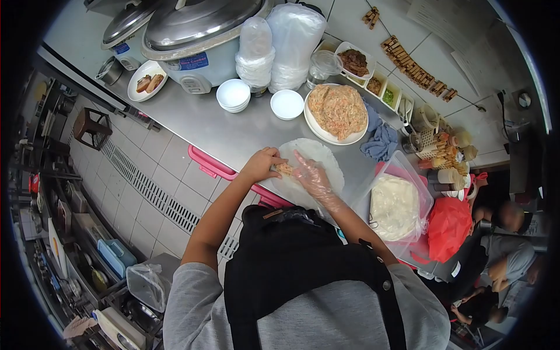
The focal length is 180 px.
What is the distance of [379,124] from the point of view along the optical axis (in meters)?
0.598

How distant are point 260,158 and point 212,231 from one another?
0.241 metres

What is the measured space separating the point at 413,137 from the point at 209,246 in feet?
2.482

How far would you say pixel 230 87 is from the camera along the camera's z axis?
50.0 centimetres

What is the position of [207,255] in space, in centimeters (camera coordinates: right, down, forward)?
(-15.6, 16.2, 31.6)

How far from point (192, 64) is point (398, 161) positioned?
76.9 cm

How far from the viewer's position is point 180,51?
0.310 meters

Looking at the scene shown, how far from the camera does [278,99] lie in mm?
537

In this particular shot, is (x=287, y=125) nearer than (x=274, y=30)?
No

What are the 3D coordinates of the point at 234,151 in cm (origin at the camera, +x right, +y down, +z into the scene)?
(-16.4, -7.8, 57.6)

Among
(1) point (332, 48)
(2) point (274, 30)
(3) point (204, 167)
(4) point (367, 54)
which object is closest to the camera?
(2) point (274, 30)

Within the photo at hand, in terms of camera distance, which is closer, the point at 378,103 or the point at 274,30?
the point at 274,30

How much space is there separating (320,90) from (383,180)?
0.375 m

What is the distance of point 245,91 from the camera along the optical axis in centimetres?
51.1

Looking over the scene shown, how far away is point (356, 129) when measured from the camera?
0.556 metres

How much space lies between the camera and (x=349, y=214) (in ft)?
1.376

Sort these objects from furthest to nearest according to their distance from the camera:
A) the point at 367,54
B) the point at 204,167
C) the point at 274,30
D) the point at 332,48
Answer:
the point at 204,167, the point at 332,48, the point at 367,54, the point at 274,30

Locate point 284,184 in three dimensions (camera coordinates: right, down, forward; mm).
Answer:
(2, 28, 560)

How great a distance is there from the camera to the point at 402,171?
0.590 m

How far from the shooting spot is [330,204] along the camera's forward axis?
0.444m

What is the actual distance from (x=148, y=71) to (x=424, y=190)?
1291 millimetres

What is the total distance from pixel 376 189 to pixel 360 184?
6.3 centimetres

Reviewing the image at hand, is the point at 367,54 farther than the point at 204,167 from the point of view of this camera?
No
